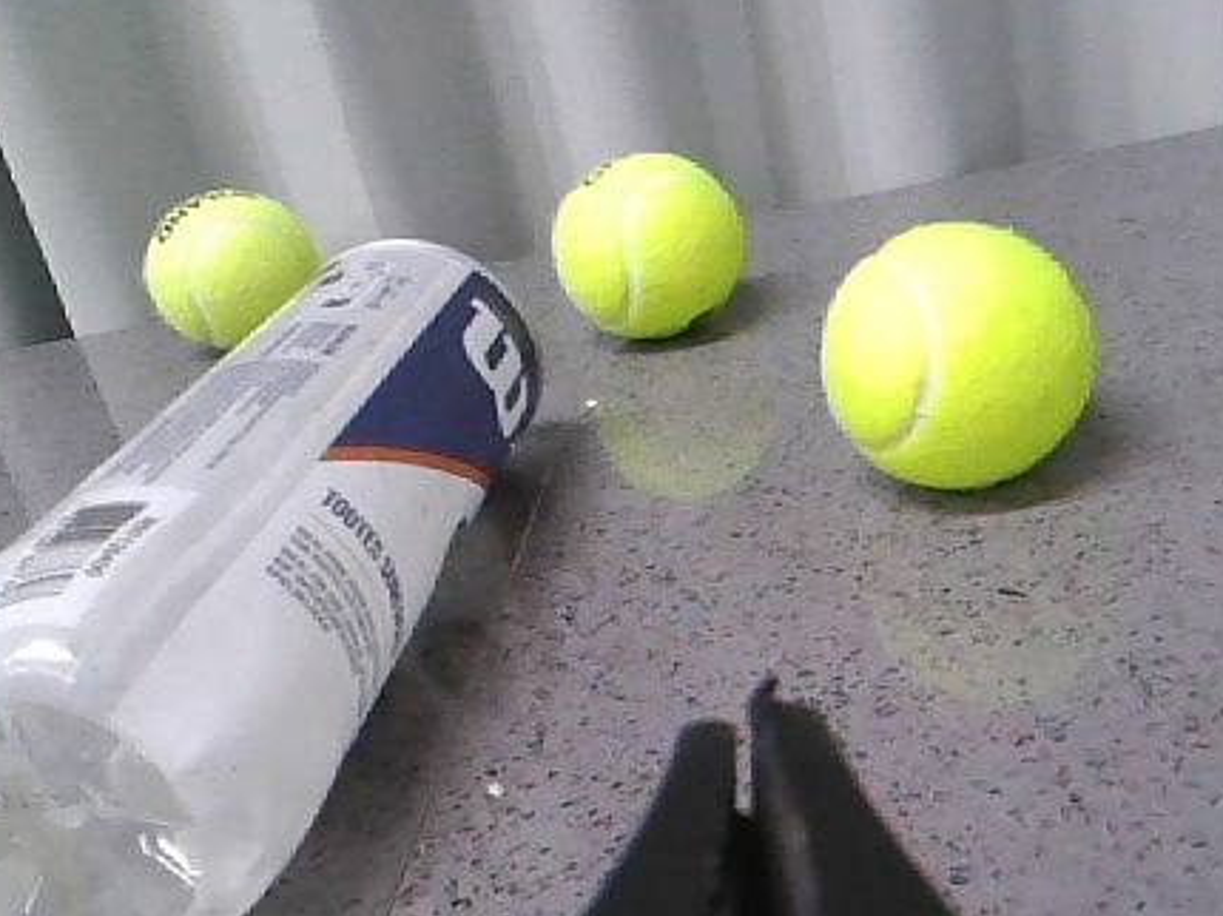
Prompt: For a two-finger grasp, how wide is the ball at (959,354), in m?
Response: Around 0.066 metres.

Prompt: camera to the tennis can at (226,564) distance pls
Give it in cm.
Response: Around 25.3 centimetres.

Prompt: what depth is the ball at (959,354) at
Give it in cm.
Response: Around 31.5 centimetres.

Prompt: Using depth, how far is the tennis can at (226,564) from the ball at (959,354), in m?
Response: Around 0.161 metres.

